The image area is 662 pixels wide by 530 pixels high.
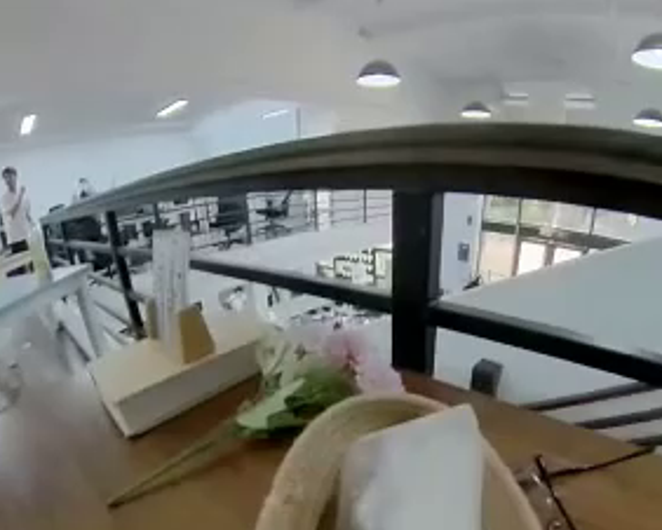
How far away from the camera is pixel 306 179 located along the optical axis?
53.2 cm

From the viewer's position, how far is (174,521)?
0.231 m

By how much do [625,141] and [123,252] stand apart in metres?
1.538

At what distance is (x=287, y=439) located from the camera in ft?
1.026

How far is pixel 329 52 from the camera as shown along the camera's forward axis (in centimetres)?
501.1

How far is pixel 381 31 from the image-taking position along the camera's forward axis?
4850mm

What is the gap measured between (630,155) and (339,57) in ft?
18.604

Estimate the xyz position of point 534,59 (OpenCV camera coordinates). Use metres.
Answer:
(2.930, -3.386, 4.858)

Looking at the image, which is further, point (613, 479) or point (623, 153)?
point (623, 153)

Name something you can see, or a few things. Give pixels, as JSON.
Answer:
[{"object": "tissue", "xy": [409, 526]}]

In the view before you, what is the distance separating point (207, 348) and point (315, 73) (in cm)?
539.2

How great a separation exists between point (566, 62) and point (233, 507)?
6473 mm

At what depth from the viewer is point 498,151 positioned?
345 millimetres

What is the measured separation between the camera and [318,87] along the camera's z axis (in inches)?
201.24

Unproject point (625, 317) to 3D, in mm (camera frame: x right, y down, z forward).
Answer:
(1250, 163, 1191)

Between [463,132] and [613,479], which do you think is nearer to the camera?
[613,479]

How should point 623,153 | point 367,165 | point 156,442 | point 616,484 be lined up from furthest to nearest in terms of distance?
point 367,165 → point 156,442 → point 623,153 → point 616,484

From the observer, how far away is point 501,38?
15.808 ft
